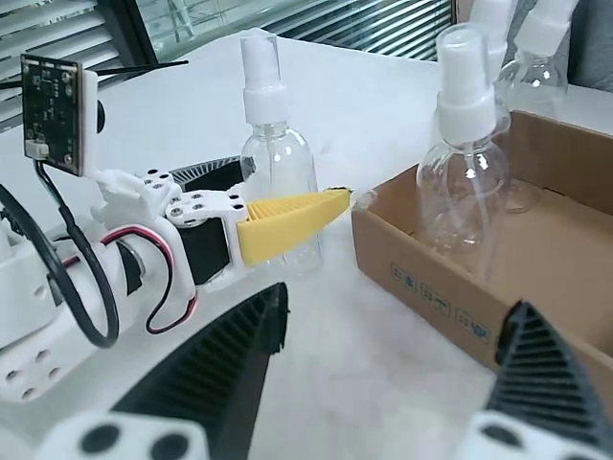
Judge whether pixel <27, 433> lies more than 9.9 cm away from the camera.
Answer:
Yes.
How far does pixel <19, 379> lie from the point of view of this shot? No need to be exact. Reply in plain English.
Answer:
16 cm or so.
How far does the camera sit from pixel <245, 158>? No need to be exact. Reply in plain English.
Answer:
About 24 cm from the camera.
Pixel <245, 158> and pixel <27, 433>: distance? No need to be exact. Reply in plain English.
Answer:
About 18 cm.
Depth ordering question: pixel <591, 365> in front of pixel <327, 280> relative to the camera?
Answer:
Yes.
What distance is pixel <293, 239> from the camera at? No need to be exact. Reply in plain English.
Answer:
I'd say 21 cm.
